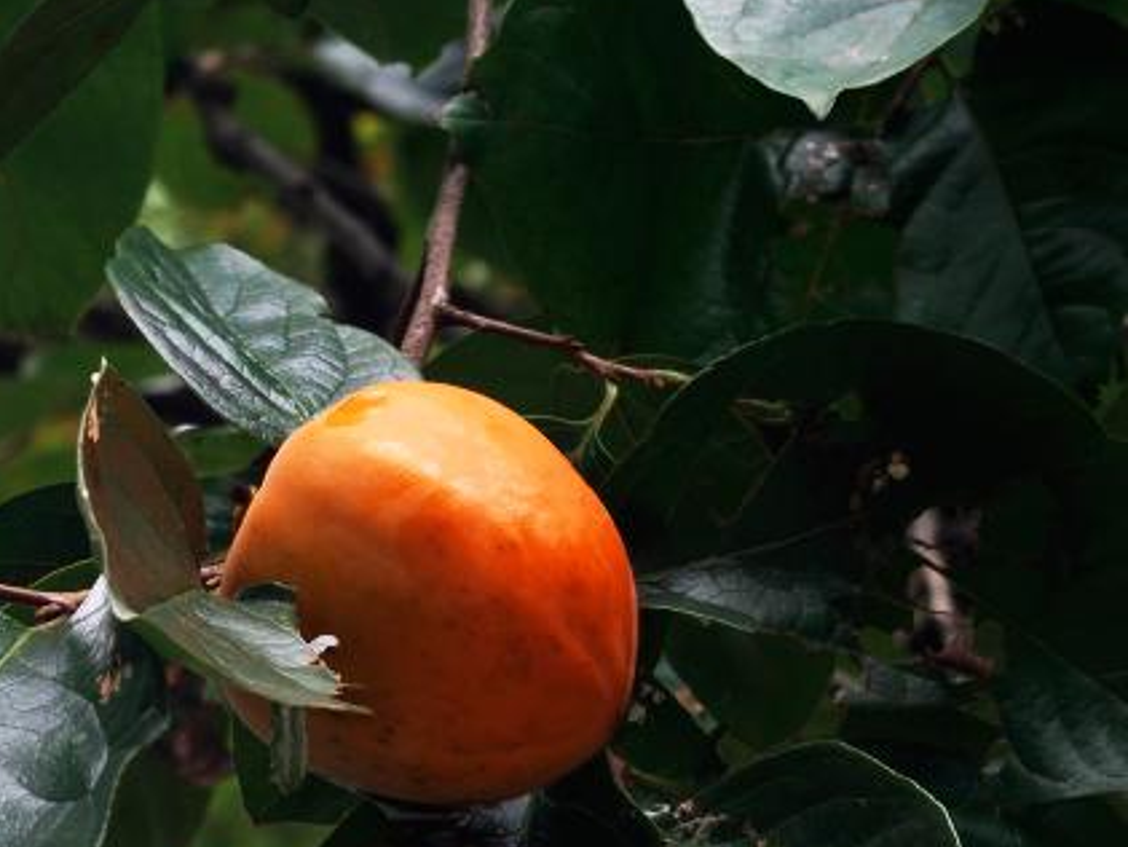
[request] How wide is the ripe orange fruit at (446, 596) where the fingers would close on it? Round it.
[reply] 3 inches.
